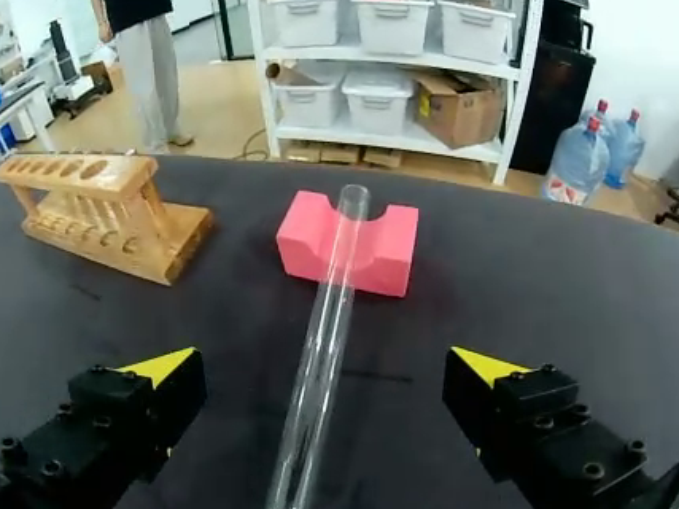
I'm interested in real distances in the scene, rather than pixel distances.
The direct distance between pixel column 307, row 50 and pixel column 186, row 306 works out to 1.322 m.
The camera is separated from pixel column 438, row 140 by 1.439 m.
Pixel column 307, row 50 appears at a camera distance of 1.196 m.
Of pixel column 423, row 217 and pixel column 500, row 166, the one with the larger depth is pixel column 500, row 166.
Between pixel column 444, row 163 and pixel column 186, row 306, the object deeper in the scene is pixel column 444, row 163.
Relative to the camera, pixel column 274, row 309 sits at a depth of 0.204 m.
